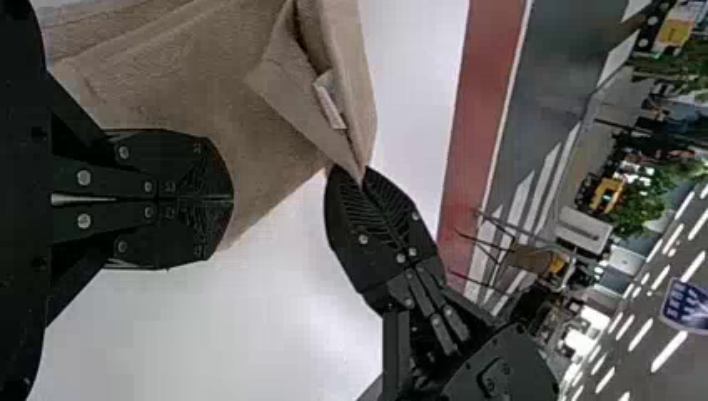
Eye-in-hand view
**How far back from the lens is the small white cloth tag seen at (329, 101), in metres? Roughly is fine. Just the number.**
0.20

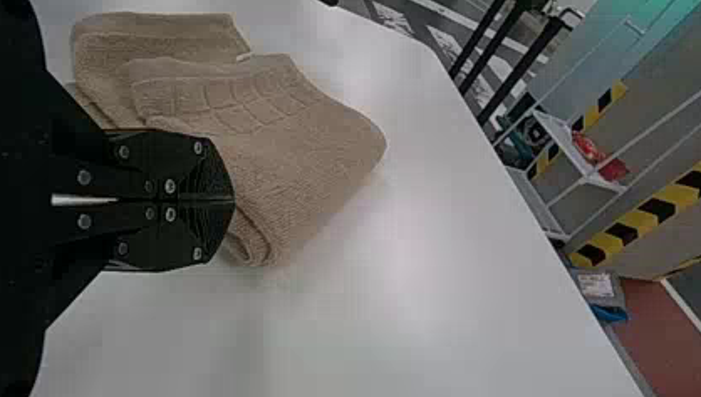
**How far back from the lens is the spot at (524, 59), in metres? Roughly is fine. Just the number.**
1.94

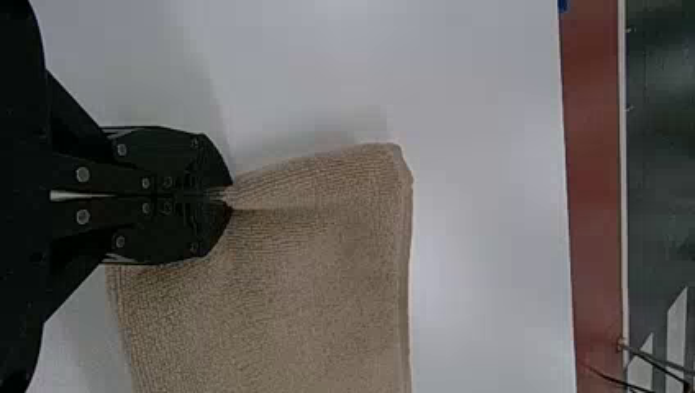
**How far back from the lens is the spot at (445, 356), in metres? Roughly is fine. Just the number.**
0.33

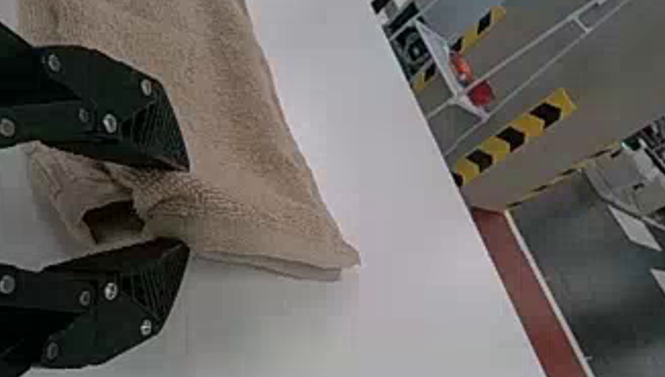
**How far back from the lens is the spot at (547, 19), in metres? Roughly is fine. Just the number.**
2.09

